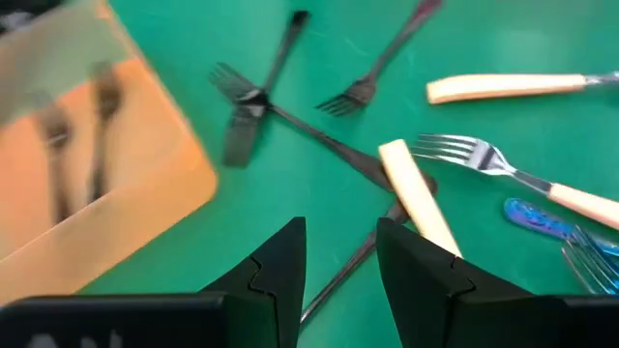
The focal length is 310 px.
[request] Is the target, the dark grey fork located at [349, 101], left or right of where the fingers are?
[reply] right
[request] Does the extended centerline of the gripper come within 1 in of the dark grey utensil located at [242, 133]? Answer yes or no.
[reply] no
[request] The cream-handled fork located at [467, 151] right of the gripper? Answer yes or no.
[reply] yes
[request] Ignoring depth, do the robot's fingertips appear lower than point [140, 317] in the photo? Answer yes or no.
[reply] no
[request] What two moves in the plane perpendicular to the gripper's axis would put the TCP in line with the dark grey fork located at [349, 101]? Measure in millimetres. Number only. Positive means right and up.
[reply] [21, 24]
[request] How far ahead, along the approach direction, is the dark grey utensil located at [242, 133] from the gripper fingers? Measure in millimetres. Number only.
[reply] 165
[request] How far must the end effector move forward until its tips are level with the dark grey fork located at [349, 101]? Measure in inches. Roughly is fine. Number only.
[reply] 7
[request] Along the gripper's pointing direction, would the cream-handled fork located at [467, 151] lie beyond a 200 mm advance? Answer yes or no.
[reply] no
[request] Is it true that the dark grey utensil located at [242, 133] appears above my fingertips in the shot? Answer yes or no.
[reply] yes
